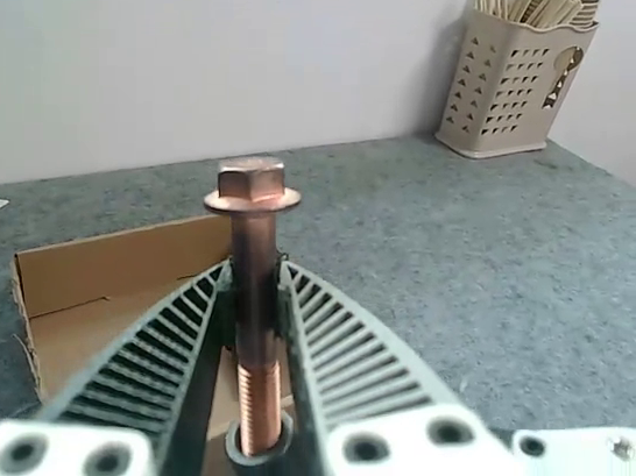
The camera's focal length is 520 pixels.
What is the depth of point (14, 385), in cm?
29.1
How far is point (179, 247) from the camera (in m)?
0.362
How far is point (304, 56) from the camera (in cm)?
53.2
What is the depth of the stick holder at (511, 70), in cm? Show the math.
Real size ≈ 15.3 cm
Edge pixels: (495, 155), (532, 27)
Size in pixels = √((532 - 495)² + (155 - 27)²) = 133 px
Depth = focal length · real size / size in pixels = 520 · 15.3 / 133 = 59.8 cm
